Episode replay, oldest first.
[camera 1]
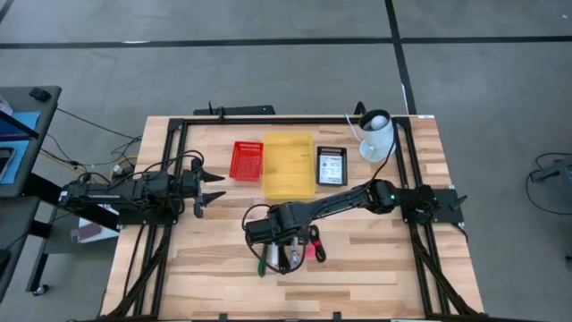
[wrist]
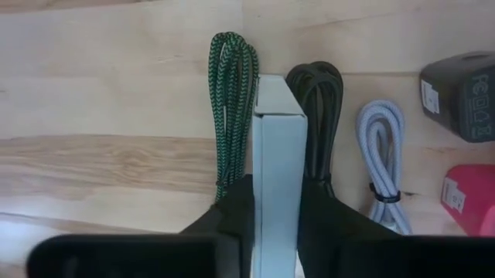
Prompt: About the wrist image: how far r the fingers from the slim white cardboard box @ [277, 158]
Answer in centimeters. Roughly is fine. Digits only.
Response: 4

